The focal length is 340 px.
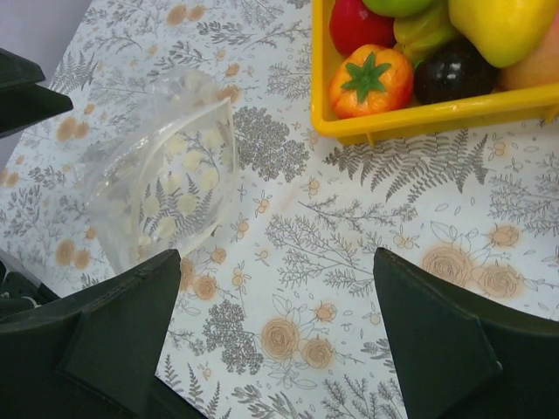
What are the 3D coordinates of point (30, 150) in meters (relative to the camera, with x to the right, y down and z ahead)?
(-0.445, -0.112, 0.605)

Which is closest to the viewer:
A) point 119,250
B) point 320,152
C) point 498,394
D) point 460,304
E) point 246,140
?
point 498,394

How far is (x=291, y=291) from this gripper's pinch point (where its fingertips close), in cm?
21.4

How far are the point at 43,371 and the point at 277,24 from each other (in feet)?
1.582

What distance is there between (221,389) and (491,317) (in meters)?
0.341

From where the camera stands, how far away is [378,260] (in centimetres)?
14.3

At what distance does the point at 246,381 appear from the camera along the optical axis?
348 millimetres

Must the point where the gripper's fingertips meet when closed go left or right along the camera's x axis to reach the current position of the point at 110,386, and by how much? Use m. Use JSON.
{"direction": "left", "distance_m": 0.043}

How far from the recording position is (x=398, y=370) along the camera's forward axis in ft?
0.388

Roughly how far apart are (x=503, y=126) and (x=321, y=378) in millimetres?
290

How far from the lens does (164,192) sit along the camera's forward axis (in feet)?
1.492

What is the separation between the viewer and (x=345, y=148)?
1.215 feet

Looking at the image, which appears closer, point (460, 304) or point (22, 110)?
point (460, 304)

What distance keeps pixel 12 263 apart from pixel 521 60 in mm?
703

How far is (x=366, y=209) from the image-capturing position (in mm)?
345

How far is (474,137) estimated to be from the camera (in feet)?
1.056

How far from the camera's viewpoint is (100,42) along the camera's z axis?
605 millimetres

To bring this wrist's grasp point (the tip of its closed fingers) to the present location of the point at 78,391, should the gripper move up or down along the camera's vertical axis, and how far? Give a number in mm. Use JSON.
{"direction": "down", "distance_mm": 20}

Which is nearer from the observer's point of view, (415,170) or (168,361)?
(415,170)

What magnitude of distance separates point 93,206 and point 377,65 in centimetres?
42.6

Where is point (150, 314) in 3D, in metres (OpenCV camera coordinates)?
(-0.044, 0.034, 0.115)

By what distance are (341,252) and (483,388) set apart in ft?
0.904

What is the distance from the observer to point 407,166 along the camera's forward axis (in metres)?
0.340

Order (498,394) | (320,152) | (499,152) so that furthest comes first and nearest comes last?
(320,152), (499,152), (498,394)

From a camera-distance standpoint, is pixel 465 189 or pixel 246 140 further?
pixel 246 140

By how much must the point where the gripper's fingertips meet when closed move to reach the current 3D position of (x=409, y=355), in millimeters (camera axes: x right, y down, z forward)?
(42, 26, -41)

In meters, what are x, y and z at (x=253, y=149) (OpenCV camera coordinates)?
(-0.032, -0.077, 0.416)
